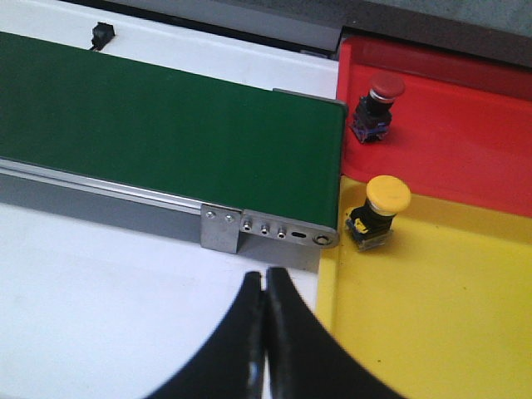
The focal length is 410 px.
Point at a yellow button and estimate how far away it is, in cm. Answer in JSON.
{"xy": [388, 194], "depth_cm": 34.2}
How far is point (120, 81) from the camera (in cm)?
39.6
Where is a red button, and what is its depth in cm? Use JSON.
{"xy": [388, 85], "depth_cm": 42.9}
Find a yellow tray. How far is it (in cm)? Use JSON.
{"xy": [429, 307], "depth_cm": 36.7}
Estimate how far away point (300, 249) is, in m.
0.390
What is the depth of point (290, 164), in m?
0.361
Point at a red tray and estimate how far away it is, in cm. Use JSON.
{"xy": [457, 143], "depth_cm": 49.8}
